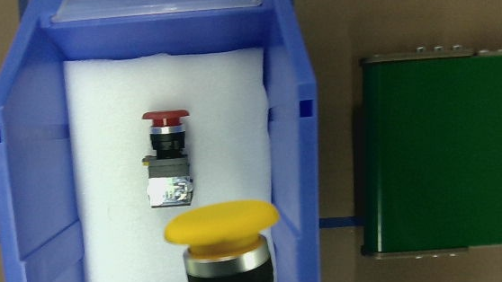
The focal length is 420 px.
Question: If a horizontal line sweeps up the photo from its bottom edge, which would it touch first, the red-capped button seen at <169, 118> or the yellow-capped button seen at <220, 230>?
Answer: the yellow-capped button

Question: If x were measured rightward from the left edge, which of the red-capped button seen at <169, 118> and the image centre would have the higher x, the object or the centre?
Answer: the centre

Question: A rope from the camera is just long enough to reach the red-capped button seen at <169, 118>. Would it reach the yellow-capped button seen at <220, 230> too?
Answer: yes

